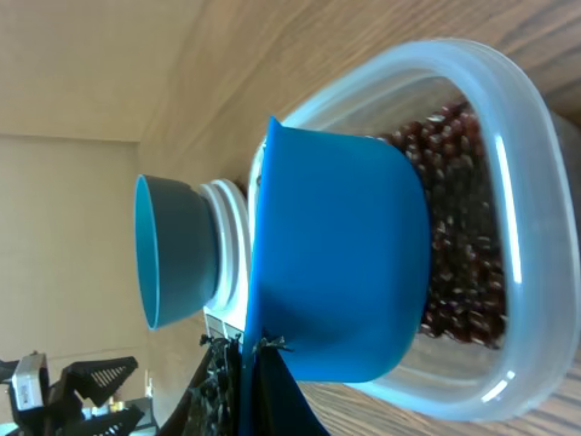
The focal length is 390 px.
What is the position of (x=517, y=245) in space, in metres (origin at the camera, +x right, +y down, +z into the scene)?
(0.052, 0.006, 0.095)

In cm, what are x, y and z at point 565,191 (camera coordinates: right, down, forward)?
(6.2, -0.6, 9.5)

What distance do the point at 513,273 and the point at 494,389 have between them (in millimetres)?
30

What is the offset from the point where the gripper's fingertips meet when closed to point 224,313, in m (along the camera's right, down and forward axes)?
(-0.064, 0.070, 0.335)

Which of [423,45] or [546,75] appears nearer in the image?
[423,45]

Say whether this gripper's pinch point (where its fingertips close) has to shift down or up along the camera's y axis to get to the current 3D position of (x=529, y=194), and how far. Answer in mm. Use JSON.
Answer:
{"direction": "up", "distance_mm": 40}

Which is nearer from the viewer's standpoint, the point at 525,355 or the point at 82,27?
the point at 525,355

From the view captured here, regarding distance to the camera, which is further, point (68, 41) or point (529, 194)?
point (68, 41)

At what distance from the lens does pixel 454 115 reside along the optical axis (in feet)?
0.486

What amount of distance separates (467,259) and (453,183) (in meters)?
0.029

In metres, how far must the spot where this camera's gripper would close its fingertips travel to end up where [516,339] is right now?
0.063

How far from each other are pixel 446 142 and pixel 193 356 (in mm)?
611

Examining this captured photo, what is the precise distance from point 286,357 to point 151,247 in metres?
0.418

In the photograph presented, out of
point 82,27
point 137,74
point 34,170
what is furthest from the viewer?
point 34,170

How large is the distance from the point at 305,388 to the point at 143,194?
27.8 cm

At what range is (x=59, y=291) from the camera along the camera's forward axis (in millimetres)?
1014

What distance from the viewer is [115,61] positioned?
0.679 m

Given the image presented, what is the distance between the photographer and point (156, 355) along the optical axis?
982 mm

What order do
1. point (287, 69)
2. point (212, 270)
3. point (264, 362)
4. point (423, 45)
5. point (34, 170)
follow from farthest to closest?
point (34, 170), point (212, 270), point (287, 69), point (423, 45), point (264, 362)

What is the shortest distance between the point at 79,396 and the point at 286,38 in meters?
0.472

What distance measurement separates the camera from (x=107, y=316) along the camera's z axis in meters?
1.083

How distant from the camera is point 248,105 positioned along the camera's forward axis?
0.406m

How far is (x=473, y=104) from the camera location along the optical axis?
0.104 metres

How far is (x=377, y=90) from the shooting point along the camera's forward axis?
0.141 metres

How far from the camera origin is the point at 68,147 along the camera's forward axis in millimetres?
1046

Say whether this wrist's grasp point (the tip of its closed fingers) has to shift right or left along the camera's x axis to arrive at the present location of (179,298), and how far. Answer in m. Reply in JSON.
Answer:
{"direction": "left", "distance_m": 0.096}

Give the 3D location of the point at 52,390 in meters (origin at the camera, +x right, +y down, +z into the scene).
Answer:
(-0.271, 0.197, 0.421)
